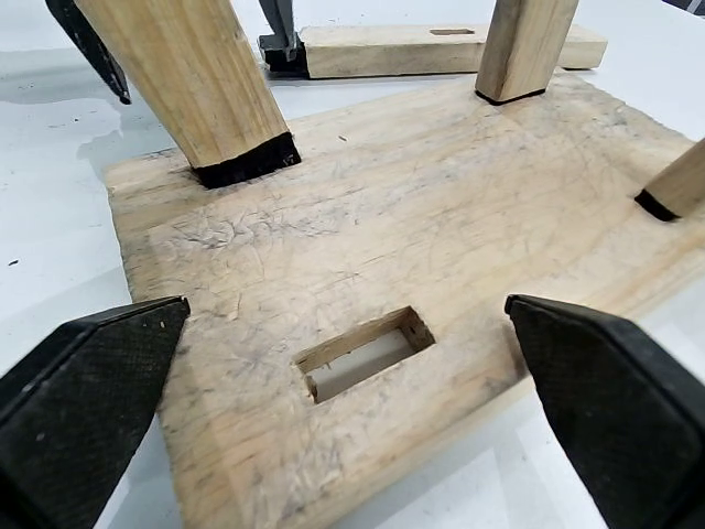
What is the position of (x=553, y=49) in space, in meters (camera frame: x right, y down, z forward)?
(0.105, -0.121, 0.171)

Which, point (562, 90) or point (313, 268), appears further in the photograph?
point (562, 90)

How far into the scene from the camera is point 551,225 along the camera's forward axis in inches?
4.68

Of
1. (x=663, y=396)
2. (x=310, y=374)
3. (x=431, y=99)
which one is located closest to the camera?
(x=663, y=396)

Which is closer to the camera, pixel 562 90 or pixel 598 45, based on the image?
pixel 562 90

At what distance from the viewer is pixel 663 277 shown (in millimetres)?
106

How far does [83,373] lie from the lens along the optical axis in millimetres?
61

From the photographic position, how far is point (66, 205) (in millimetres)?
152

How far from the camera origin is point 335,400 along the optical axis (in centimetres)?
8.1

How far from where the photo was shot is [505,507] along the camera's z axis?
9.4 cm

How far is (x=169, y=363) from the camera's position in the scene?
87 millimetres

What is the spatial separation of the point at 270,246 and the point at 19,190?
14.3 centimetres

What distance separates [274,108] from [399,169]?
0.188 ft

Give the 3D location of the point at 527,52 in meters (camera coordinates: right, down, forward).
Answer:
(0.088, -0.115, 0.166)

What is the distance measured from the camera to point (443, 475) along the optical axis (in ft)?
0.323

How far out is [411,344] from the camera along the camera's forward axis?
100mm

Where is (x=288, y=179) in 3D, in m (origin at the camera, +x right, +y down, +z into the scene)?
(-0.025, -0.042, 0.133)

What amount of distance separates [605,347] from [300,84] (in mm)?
245

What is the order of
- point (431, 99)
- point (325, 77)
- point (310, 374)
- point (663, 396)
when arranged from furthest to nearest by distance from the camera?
point (325, 77) → point (431, 99) → point (310, 374) → point (663, 396)

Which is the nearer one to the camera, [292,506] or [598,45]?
[292,506]

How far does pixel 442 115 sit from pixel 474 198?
6.0 centimetres

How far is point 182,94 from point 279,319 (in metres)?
0.089

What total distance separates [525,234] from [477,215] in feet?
0.057
